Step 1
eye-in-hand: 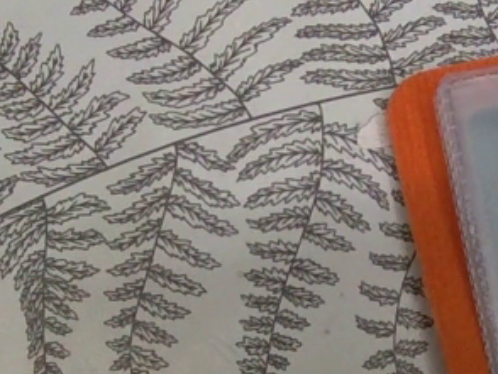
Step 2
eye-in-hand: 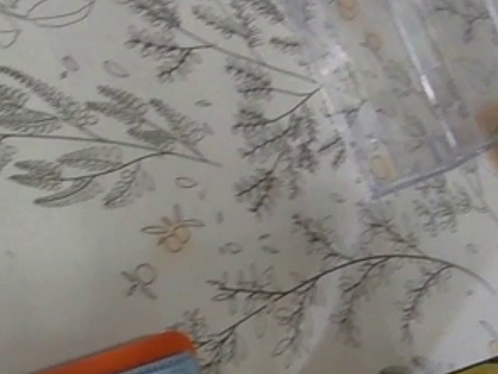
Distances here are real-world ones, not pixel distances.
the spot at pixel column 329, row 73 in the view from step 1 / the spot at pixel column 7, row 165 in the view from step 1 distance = 55 millimeters
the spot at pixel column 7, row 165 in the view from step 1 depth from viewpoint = 109 millimeters
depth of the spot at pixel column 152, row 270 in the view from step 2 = 176 millimeters
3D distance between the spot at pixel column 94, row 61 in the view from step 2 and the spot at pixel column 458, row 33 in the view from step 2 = 192 millimeters
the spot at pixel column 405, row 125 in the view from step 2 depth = 264 millimeters
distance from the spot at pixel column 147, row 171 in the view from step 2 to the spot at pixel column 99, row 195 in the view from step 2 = 17 millimeters
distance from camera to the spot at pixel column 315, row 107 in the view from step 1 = 110 millimeters
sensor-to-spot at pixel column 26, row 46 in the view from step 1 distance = 114 millimeters
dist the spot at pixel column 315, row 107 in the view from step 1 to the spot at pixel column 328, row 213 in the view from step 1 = 18 millimeters
